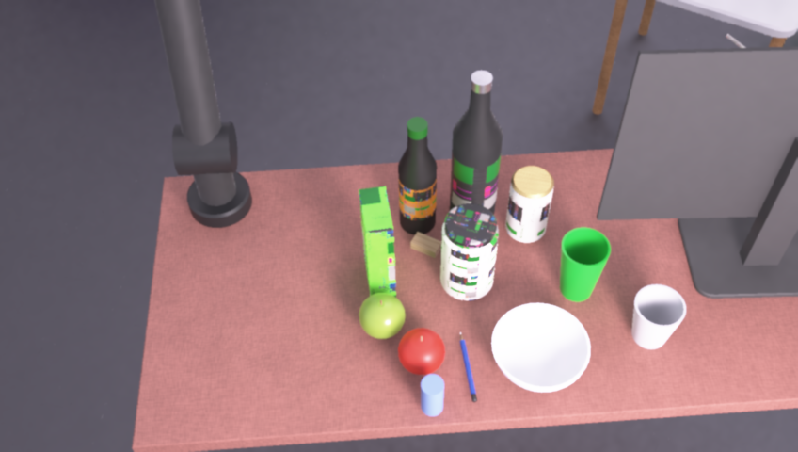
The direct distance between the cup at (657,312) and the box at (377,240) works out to 1.4 ft.
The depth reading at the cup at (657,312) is 4.4 ft.
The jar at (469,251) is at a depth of 4.2 ft.
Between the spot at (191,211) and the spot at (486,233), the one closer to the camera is the spot at (486,233).
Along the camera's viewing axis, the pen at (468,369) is 4.3 ft out.
